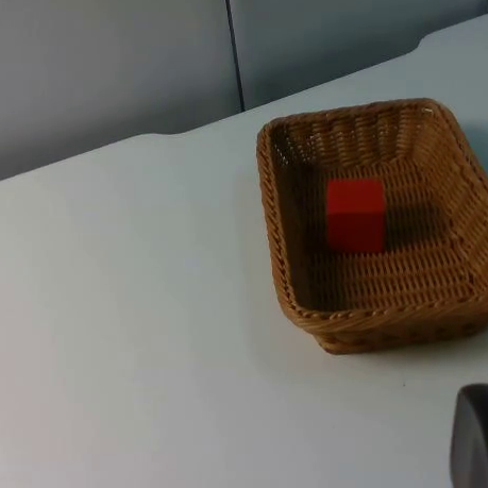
If you moved each item into the custom-cut foam slot meant for the other, which would drop in easily, the cube @ <354, 215> or the basket @ <402, 310>?
the cube

If the robot turned its wrist camera as little as possible so that the cube @ <354, 215> just slipped out of view, would it turn left or right?
left

